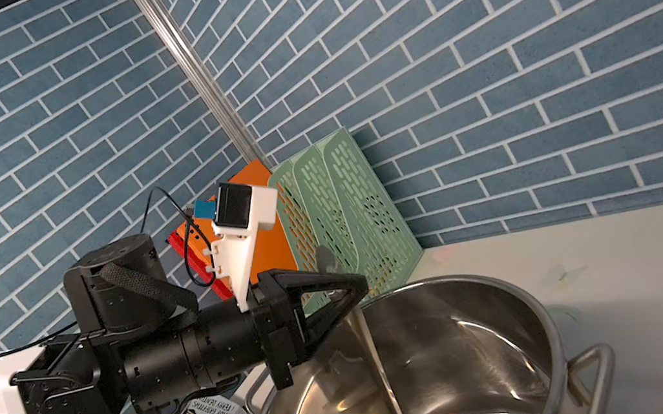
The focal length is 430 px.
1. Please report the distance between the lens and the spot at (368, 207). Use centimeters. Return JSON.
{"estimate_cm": 83.1}
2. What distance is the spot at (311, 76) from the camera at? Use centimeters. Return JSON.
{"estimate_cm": 84.1}
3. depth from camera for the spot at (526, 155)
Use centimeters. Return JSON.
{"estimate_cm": 74.2}
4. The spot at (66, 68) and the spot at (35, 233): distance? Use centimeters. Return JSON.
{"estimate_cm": 31.1}
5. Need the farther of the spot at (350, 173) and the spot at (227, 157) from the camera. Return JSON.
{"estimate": "spot at (227, 157)"}
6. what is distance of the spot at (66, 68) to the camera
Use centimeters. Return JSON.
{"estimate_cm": 77.7}
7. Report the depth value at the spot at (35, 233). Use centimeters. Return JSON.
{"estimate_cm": 68.8}
